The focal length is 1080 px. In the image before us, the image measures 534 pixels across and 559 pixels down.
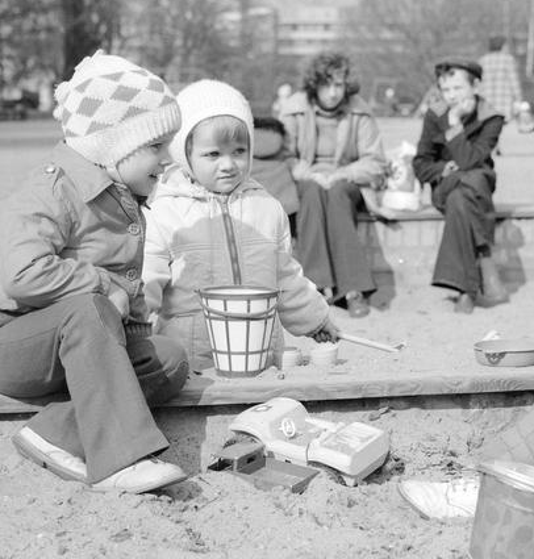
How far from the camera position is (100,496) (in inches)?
106

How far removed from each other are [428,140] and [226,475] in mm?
3613

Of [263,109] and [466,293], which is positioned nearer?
[466,293]

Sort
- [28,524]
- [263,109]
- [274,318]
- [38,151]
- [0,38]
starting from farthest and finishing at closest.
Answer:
[0,38], [38,151], [263,109], [274,318], [28,524]

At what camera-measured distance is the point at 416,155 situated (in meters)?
6.16

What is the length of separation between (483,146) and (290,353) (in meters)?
2.78

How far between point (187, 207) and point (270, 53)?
42.6 metres

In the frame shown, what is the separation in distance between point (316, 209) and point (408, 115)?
102 feet

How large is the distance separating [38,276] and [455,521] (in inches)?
47.8

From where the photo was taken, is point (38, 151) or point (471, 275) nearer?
point (471, 275)

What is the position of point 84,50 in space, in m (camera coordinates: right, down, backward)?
(-6.24, -7.86, -37.82)

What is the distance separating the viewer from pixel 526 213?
626 centimetres

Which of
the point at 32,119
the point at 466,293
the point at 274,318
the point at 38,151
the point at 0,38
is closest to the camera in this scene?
the point at 274,318

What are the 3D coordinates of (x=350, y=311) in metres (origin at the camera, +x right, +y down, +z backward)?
(0.43, 0.16, -5.49)

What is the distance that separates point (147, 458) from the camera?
274 cm

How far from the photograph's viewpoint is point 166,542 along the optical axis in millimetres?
2484

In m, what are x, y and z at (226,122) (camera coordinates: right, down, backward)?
(-0.13, -0.51, -3.52)

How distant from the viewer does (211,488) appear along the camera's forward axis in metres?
2.82

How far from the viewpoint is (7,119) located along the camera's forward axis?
2987 centimetres

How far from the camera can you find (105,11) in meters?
37.6

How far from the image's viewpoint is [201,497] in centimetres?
277

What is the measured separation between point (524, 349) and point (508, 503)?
1043 millimetres

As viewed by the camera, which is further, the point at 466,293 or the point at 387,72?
the point at 387,72
